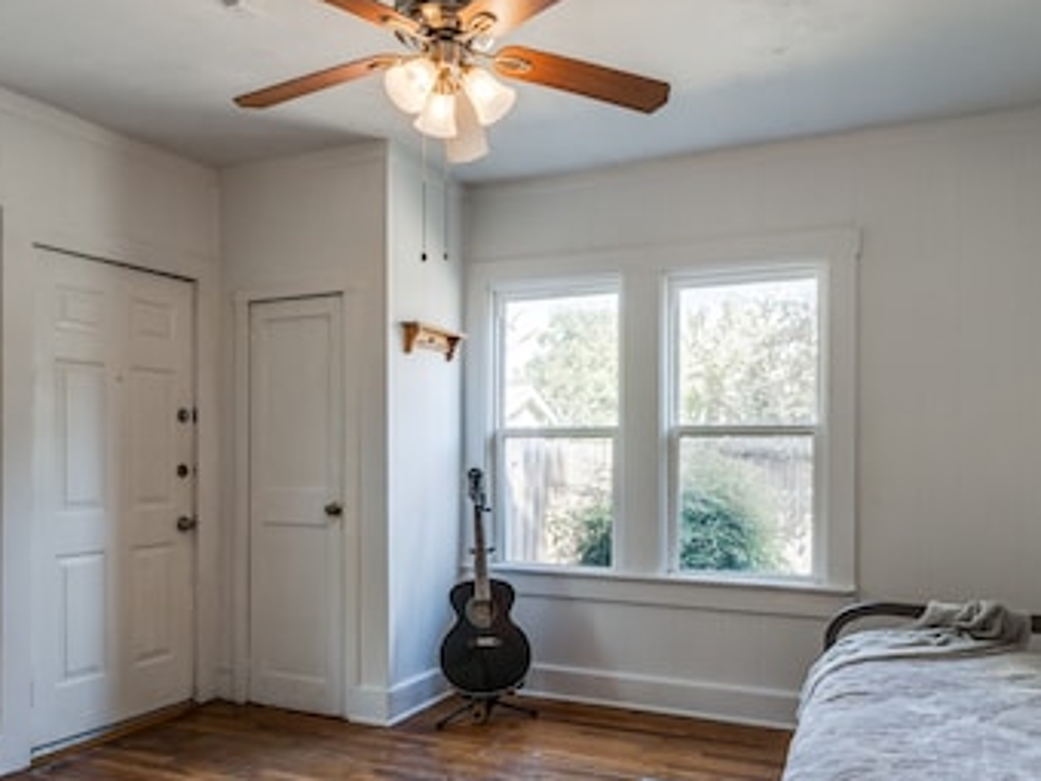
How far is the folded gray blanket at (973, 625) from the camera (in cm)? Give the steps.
Endpoints: (920, 611), (1030, 628)
Real span ≈ 36.4 cm
Span in the image = sqrt((1030 - 920)^2 + (628 - 611)^2) = 111 px
Focal length ≈ 850 px
Distance from the camera = focal length * real span / span in the image = 850 * 36.4 / 111 = 278.7 cm
